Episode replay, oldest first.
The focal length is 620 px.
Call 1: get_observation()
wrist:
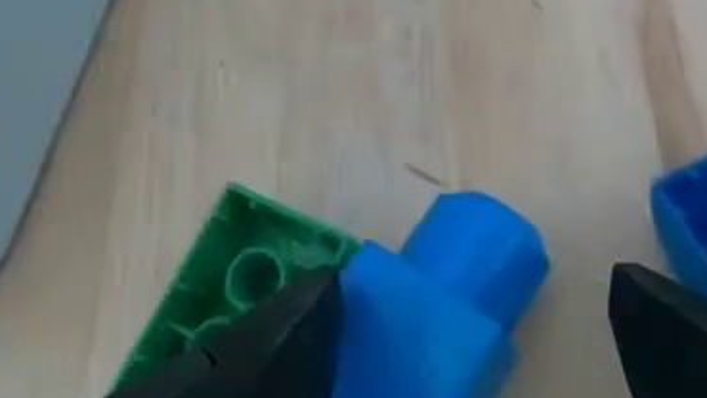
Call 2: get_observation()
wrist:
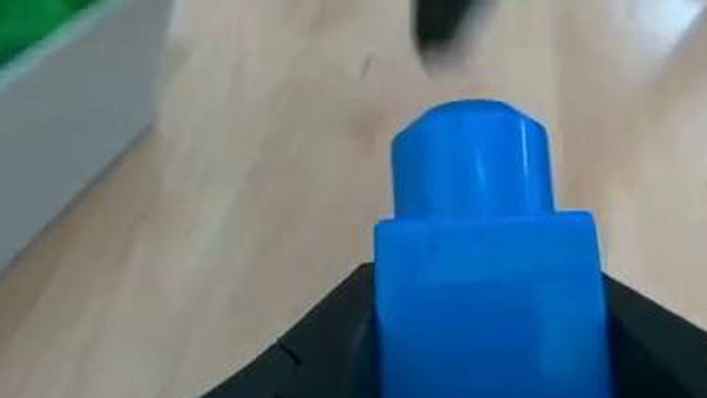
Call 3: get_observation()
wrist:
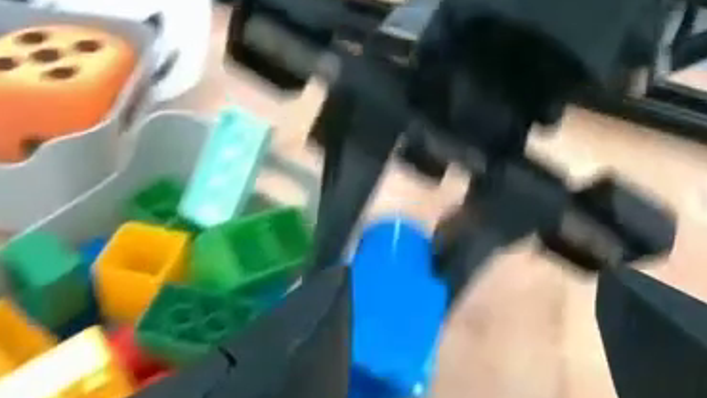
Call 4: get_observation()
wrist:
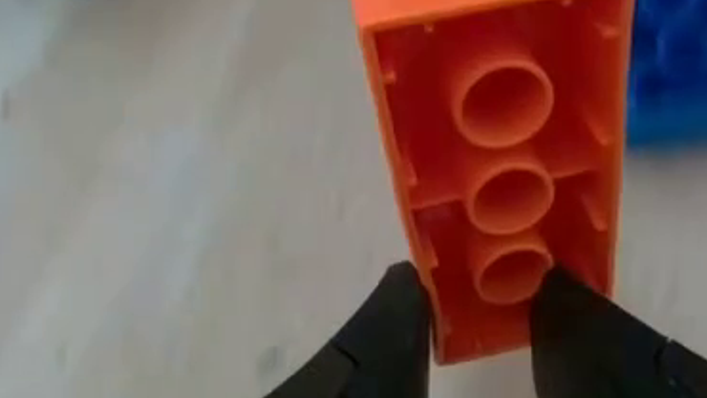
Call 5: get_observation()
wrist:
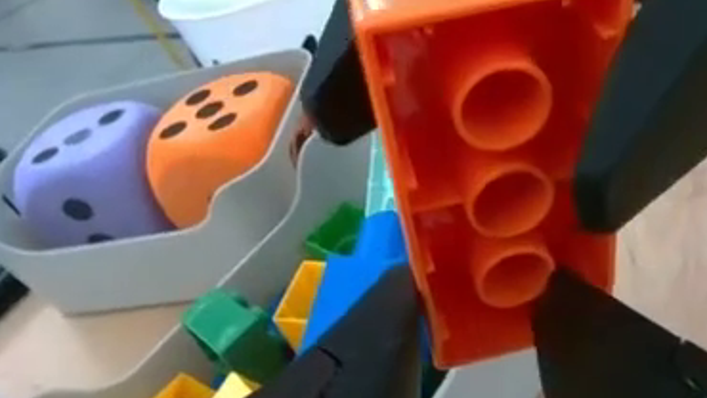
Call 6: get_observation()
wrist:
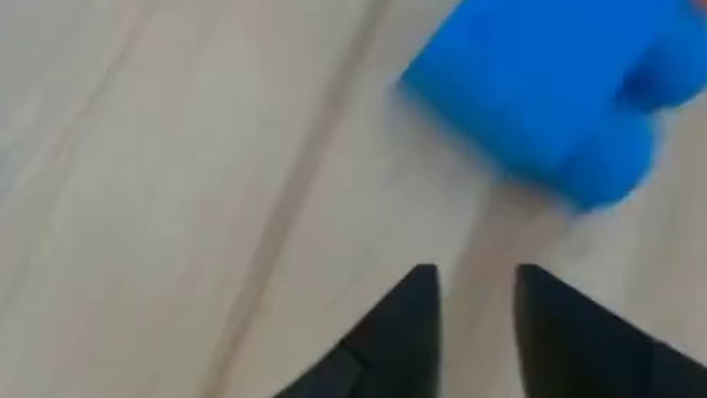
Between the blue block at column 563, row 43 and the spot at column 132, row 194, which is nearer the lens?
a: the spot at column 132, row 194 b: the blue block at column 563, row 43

b

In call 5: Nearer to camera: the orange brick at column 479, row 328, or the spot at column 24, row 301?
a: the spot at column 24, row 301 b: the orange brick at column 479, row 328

b

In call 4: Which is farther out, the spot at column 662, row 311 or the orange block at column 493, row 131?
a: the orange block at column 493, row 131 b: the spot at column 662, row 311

b

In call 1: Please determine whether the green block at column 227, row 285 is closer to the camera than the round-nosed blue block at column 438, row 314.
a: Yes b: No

b

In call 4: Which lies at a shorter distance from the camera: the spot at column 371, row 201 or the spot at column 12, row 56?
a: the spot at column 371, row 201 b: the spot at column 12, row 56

a

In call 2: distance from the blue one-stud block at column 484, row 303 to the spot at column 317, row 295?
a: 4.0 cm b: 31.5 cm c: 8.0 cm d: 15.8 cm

d

